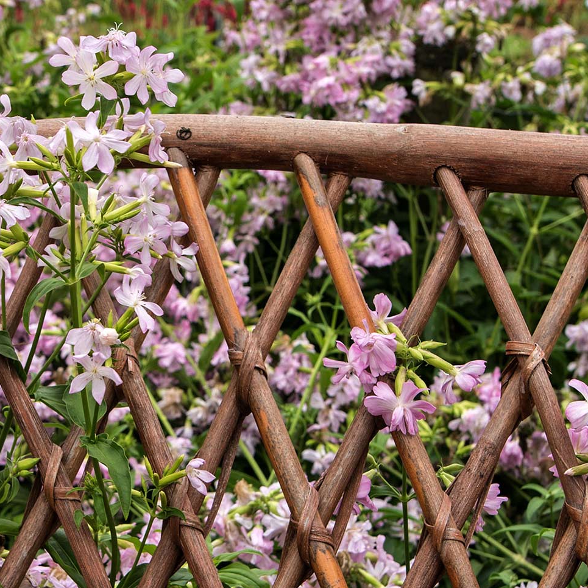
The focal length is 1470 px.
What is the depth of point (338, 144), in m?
0.673
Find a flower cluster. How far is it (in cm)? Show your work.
Location: (78, 196)
Edges: (71, 390), (86, 39)
Span in pixels = sqrt((86 - 71)**2 + (390 - 39)**2) = 351 px
Real span ~ 15.0 cm
Distance from the camera = focal length * real span / span in pixels = 1470 * 15.0 / 351 = 62.8 cm
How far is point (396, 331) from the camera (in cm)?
63.1
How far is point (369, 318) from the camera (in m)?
0.646
